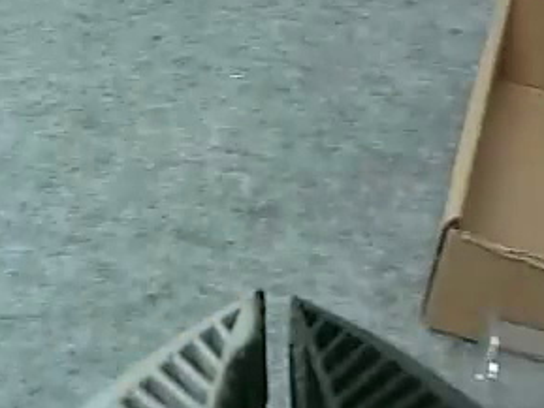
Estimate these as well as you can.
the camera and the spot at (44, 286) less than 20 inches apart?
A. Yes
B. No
A
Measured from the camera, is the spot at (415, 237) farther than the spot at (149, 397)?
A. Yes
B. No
A
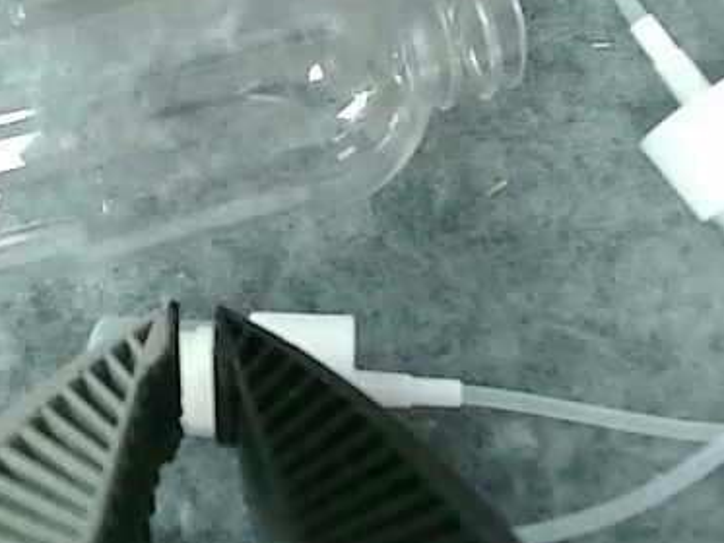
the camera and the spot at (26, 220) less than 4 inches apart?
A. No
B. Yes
A
